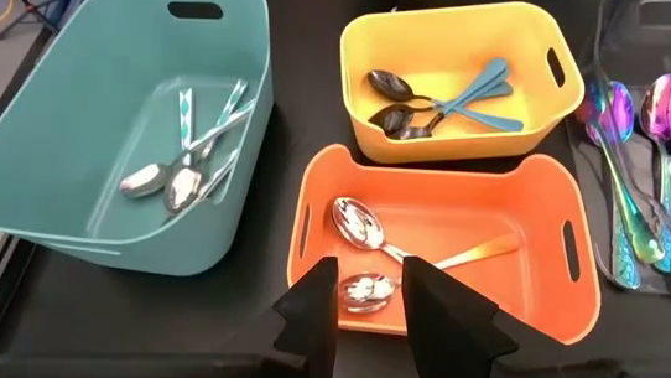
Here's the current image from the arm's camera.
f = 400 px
Is the spot at (586,237) nearer the camera than the spot at (468,41) is? True or false?
Answer: True.
The spot at (586,288) or the spot at (373,72): which one is farther away from the camera?
Answer: The spot at (373,72).
What's the difference between how far the spot at (601,67) is and how far the spot at (333,180) is from the camera?
Answer: Roughly 2.5 inches.
What's the camera depth reading for the spot at (604,280)?
Answer: Roughly 13.3 inches.
I want to know how far the spot at (333,180) is from the spot at (586,288).
Answer: Roughly 8.1 inches.
